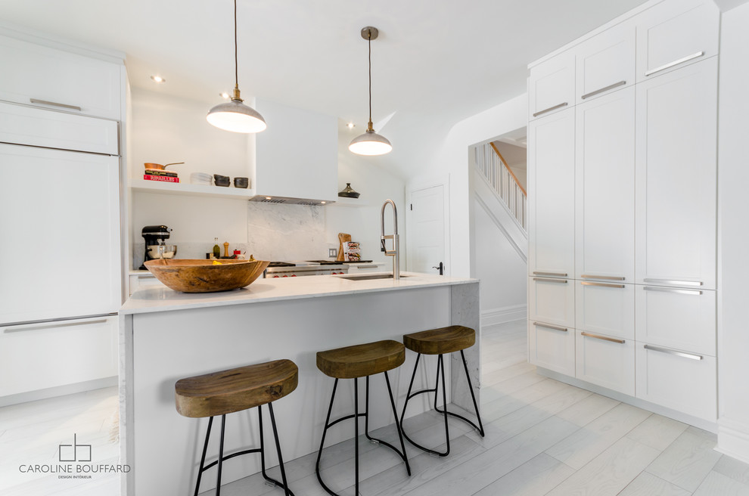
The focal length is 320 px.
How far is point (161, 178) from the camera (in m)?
3.205
